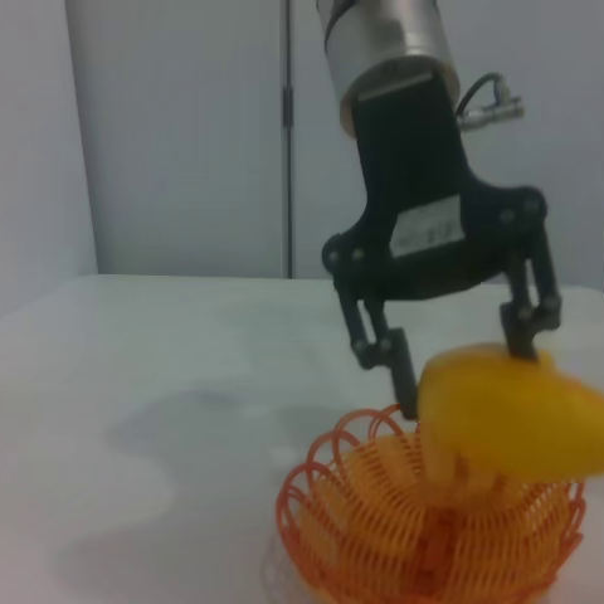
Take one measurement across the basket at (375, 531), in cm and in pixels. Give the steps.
True size ≈ 12.7 cm
Edge pixels: (277, 505), (584, 505)
Size in pixels = 584 − 277 = 307 px
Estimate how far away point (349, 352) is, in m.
0.638
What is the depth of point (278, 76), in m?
0.834
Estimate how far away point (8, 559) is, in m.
0.380
